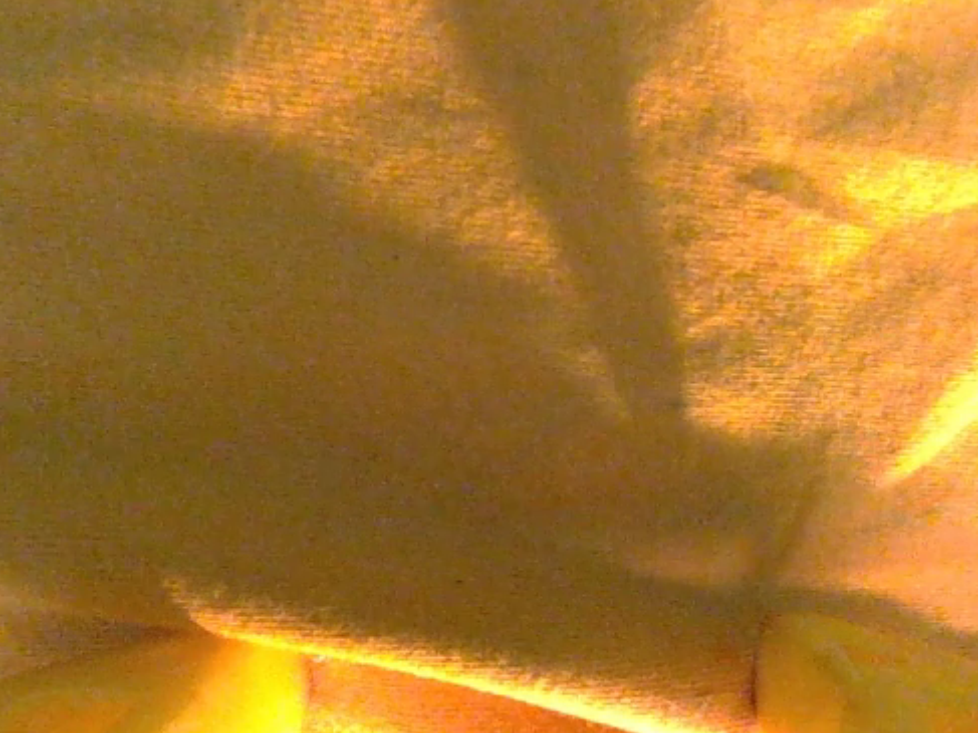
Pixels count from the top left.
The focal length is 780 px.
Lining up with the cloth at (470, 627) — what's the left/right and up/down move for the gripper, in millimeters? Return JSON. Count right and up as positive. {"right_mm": -5, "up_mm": 8}
